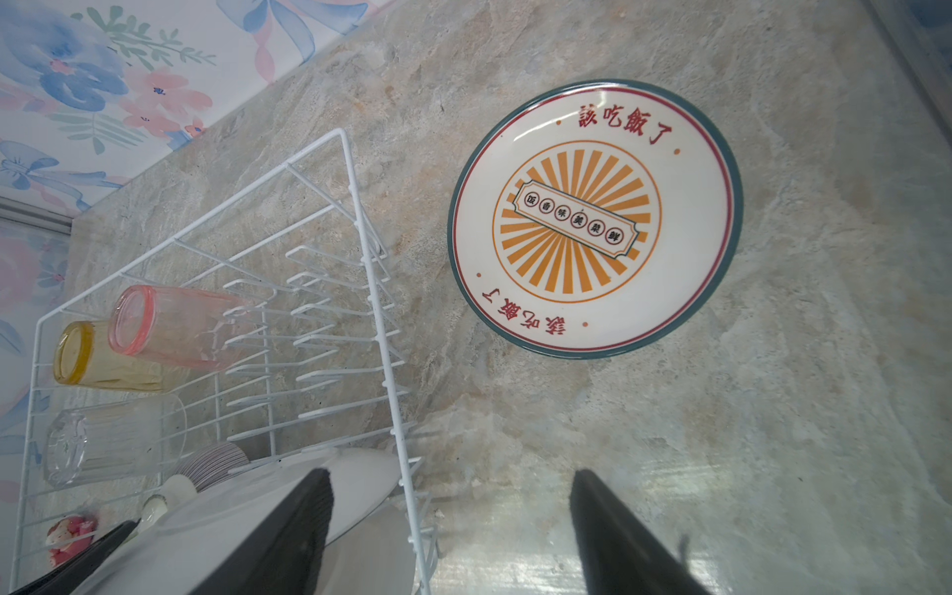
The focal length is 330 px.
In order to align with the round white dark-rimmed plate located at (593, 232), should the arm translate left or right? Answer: Right, that's it.
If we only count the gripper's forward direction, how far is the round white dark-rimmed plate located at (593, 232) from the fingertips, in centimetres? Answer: 18.6 cm forward.
